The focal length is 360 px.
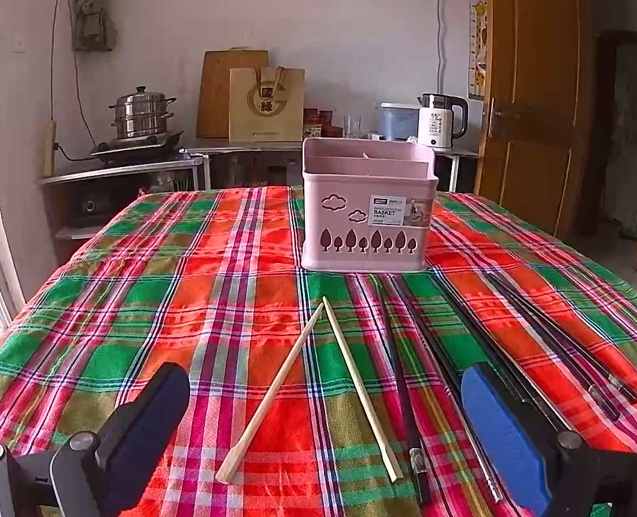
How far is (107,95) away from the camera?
1425 millimetres

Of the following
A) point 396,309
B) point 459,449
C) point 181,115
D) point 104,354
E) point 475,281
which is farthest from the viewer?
point 181,115

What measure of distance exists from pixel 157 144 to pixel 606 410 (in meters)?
1.41

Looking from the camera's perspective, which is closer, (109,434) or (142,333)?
(109,434)

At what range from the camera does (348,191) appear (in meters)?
0.37

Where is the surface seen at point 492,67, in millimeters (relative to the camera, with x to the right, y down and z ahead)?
(725, -806, 1208)

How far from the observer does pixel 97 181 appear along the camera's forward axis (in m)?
1.29

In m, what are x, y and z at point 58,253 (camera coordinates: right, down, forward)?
(-1.161, -0.030, 1.276)

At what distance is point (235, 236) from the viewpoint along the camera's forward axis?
1.570ft

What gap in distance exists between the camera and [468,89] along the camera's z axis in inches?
65.64

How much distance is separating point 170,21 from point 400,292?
175.7 cm

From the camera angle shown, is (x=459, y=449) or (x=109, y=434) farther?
(x=459, y=449)

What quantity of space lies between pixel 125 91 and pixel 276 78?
808 mm

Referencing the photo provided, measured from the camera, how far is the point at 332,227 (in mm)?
384

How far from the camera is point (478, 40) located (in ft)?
5.08

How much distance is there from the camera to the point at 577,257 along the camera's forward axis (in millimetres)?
442

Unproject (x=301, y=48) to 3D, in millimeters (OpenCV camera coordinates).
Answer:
(-89, -1017, 1510)

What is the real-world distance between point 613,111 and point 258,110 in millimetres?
3268

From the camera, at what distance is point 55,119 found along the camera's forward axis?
1.14 metres

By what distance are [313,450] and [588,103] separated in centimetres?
213.4

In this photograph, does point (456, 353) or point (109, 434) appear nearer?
point (109, 434)

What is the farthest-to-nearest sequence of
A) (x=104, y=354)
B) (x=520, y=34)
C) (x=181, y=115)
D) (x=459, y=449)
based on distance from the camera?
(x=181, y=115) → (x=520, y=34) → (x=104, y=354) → (x=459, y=449)

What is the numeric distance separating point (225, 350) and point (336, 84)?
5.329 feet
